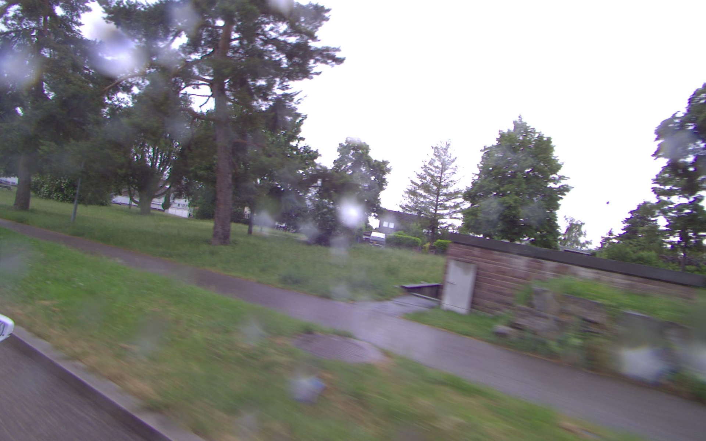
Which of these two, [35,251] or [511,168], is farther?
[511,168]

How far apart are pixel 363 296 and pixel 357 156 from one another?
2345 cm

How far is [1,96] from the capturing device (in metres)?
16.5

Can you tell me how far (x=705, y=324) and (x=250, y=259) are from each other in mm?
10583

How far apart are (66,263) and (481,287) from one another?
876 cm

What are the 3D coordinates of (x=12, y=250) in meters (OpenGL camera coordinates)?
(-7.49, -0.43, -7.94)

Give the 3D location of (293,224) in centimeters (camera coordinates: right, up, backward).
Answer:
(-813, 74, -4874)

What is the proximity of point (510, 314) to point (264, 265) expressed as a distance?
6.68 m

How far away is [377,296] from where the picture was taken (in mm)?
8562

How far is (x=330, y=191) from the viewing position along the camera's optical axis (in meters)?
11.9

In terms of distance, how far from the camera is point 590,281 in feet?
21.1

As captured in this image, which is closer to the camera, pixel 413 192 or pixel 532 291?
pixel 532 291

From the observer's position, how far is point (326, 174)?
1197 cm

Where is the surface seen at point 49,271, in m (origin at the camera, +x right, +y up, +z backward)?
(-5.49, -0.70, -6.53)

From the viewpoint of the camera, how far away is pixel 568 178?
2349 cm

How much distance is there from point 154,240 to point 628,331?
558 inches

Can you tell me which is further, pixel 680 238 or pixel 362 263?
pixel 680 238

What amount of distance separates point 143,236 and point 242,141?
5.40m

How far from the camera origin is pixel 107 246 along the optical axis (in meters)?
12.0

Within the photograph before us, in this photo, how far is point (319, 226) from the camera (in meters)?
25.9

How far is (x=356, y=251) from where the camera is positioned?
22217mm

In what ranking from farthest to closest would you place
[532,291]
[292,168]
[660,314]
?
1. [292,168]
2. [532,291]
3. [660,314]

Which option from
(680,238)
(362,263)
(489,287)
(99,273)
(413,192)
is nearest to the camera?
(99,273)
